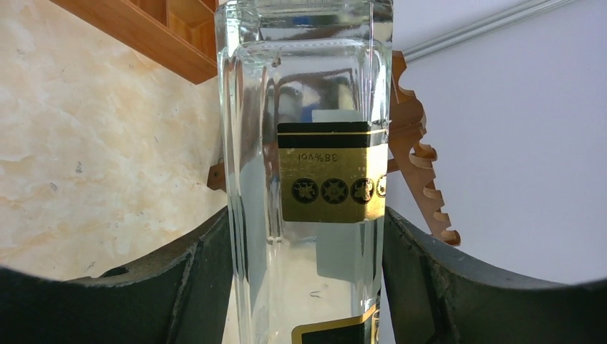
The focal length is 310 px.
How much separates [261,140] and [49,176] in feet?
0.75

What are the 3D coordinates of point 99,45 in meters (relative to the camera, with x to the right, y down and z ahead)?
(-0.208, -0.126, 0.304)

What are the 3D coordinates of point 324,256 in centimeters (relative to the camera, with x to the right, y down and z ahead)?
(0.6, 3.0, 11.1)

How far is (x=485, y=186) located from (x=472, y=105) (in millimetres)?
206

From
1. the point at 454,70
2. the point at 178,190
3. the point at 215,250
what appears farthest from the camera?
the point at 454,70

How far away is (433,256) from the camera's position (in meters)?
0.08

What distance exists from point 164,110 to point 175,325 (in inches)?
13.20

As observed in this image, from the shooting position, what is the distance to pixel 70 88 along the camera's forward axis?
26.8 centimetres

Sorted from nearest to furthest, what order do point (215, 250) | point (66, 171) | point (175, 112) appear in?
point (215, 250)
point (66, 171)
point (175, 112)

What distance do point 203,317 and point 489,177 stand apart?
773mm

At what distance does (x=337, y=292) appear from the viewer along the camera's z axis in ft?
0.37

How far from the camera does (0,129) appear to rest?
217 mm

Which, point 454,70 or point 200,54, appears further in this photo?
point 454,70

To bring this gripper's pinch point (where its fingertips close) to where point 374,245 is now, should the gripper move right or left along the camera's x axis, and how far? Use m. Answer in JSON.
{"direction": "right", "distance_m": 0.024}

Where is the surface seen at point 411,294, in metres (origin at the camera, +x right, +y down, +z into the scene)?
(0.032, 0.038, 0.096)

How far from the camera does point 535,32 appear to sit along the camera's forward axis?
73.8 cm

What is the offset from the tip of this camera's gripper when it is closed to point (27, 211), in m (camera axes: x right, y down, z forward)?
(-0.201, 0.009, 0.070)

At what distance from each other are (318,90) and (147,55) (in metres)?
0.34

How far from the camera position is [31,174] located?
22.7 centimetres

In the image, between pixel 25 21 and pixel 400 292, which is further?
pixel 25 21

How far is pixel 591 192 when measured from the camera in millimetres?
632

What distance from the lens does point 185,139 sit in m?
0.38

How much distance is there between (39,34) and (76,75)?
0.04m

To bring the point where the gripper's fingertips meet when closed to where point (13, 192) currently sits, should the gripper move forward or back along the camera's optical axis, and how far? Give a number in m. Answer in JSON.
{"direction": "forward", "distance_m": 0.065}

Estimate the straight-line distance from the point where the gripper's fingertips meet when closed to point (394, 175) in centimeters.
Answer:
70.0

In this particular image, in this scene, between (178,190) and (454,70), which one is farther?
(454,70)

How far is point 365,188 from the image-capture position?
0.10 metres
